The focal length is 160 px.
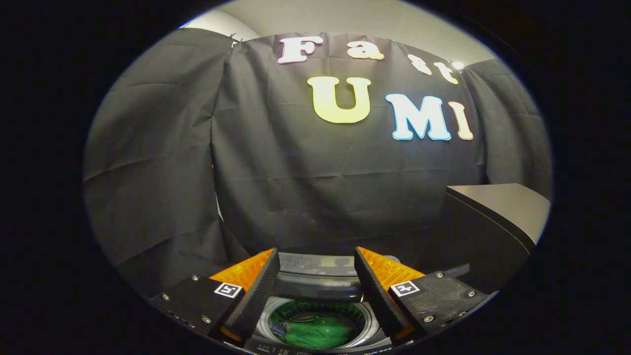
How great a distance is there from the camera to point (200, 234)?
19.24 inches

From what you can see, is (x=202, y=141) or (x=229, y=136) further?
(x=229, y=136)

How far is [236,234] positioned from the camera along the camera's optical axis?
2.243 feet

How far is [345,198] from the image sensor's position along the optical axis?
2.428ft

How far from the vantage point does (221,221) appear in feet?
1.997

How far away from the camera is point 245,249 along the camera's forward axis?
712 mm

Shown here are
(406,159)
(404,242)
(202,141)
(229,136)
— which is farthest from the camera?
(404,242)

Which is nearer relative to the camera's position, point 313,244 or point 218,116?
point 218,116

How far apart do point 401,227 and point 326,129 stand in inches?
27.36

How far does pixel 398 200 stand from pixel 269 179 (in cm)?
63.3

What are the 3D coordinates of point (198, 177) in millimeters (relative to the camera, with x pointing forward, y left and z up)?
(505, 477, 28)

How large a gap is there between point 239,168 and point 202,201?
0.229 m

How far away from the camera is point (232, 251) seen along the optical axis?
24.81 inches

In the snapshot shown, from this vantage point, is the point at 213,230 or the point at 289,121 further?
the point at 289,121

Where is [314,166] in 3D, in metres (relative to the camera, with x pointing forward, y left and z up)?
(0.704, 0.025, 0.086)

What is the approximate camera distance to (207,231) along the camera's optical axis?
1.715 ft

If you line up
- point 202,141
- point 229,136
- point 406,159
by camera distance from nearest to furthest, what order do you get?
1. point 202,141
2. point 229,136
3. point 406,159

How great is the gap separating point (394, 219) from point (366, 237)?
18.3 centimetres

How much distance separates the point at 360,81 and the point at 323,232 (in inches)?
36.11

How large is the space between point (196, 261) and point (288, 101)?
0.898 meters

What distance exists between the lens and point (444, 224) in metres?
0.267

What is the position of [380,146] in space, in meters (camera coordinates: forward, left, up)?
(0.713, -0.290, 0.206)

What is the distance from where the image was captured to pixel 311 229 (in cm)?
75.5
